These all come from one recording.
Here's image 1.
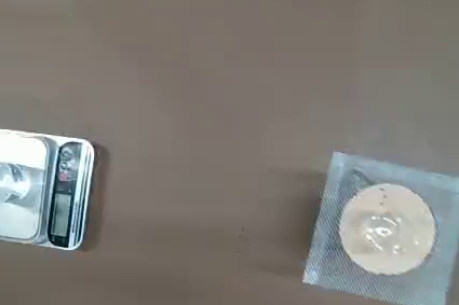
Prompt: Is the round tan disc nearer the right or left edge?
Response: Right.

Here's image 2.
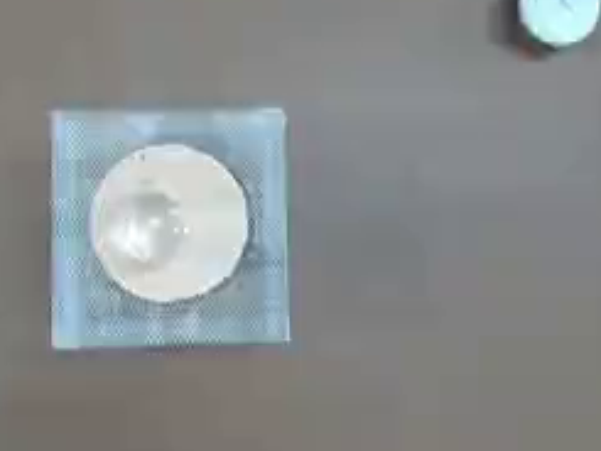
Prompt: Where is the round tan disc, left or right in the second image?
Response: Left.

